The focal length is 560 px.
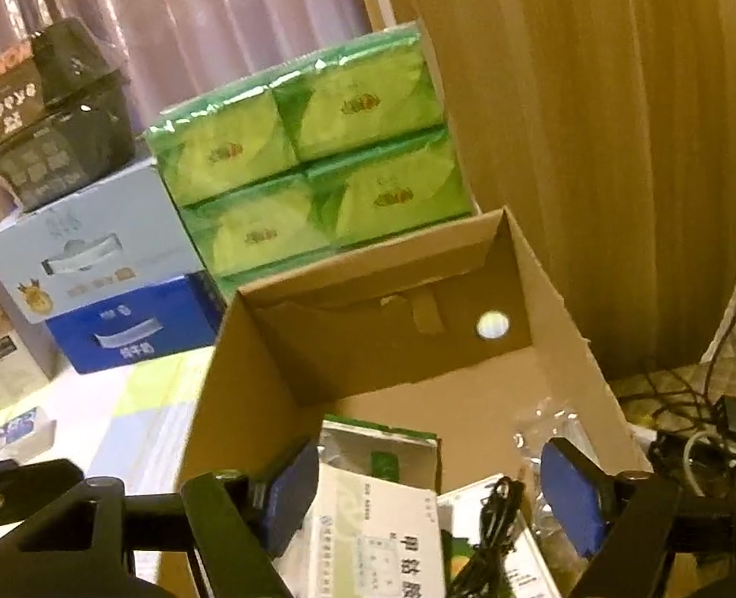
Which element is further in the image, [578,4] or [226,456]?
[578,4]

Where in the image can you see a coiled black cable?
(487, 538)

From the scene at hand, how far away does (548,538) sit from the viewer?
0.979ft

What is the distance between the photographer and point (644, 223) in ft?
2.56

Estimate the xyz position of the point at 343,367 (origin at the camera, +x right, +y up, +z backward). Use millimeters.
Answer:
(-20, -56, -467)

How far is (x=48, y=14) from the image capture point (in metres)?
1.26

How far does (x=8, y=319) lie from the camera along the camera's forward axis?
2.066 feet

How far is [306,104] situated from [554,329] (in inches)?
11.21

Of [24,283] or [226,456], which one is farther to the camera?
[24,283]

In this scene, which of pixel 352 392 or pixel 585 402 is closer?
pixel 585 402

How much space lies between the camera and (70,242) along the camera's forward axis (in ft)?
1.86

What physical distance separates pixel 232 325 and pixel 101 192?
10.03 inches

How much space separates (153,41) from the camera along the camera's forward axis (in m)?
1.39

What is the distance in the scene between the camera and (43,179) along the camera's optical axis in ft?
1.77

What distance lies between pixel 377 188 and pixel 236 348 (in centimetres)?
19.5

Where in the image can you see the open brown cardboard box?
(551, 305)

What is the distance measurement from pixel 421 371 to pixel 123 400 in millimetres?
355

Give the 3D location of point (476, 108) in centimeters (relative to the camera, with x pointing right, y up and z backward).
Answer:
(13.5, 24.4, -68.9)

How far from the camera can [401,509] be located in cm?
29.4
